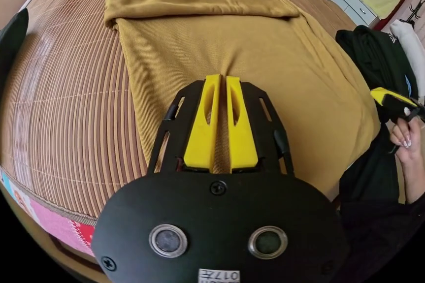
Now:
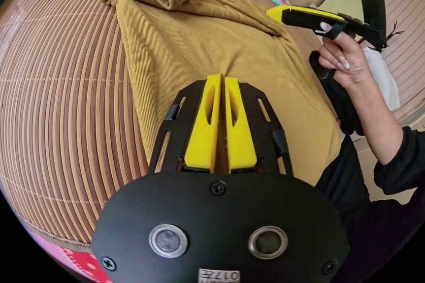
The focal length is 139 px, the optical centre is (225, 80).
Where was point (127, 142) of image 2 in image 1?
[130, 139]
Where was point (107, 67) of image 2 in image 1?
[116, 81]
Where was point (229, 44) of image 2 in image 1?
[231, 40]
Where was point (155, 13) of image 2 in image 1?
[153, 26]
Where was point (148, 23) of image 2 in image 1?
[143, 39]
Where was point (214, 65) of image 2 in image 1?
[214, 65]
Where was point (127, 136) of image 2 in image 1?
[130, 134]
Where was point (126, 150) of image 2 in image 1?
[130, 145]
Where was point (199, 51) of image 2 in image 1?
[196, 54]
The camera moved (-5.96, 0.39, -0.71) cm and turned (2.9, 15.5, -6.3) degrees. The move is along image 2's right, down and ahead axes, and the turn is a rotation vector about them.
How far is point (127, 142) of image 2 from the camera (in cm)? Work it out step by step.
Match in image 1: (130, 139)
Lens distortion: too large to triangulate
Estimated depth ≈ 10.0 cm
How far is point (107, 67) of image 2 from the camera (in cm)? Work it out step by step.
Match in image 1: (116, 81)
Lens distortion: too large to triangulate
Estimated depth ≈ 12.0 cm
